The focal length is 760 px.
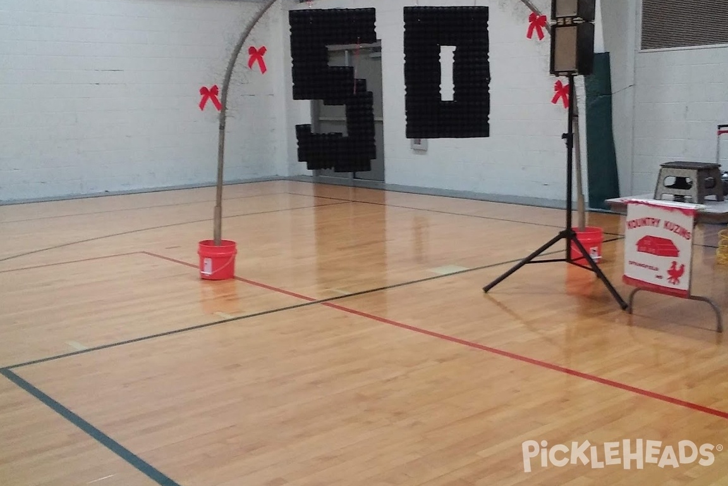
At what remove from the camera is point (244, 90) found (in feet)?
37.3

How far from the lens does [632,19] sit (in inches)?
296

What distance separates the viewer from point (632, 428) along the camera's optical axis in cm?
263

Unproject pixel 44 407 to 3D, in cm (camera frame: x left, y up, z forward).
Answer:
(125, -64, 299)

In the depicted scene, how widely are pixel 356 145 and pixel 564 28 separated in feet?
4.51

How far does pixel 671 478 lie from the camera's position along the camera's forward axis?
7.52 ft

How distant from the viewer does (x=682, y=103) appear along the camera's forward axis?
721cm

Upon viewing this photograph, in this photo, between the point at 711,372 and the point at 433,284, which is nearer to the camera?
the point at 711,372

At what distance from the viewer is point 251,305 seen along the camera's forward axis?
4.45 metres

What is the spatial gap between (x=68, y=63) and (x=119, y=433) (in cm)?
806

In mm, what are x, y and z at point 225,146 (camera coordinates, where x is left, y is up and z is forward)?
(2029, 1416, 11181)

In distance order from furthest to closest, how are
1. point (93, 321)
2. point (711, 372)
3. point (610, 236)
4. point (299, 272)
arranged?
point (610, 236)
point (299, 272)
point (93, 321)
point (711, 372)

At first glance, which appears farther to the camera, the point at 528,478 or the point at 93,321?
the point at 93,321

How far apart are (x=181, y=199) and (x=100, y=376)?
6.37m

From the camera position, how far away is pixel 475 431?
2658 millimetres

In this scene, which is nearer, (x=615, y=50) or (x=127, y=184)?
(x=615, y=50)

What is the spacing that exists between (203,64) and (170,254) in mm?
5481

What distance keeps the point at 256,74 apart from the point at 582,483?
10.1 metres

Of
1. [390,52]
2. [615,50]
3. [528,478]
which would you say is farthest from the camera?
[390,52]

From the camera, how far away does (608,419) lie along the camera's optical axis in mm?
2719

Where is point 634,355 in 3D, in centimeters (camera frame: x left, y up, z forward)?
(-122, -50, 341)

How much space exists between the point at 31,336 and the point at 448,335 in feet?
7.04

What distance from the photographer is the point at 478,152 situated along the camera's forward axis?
9128mm
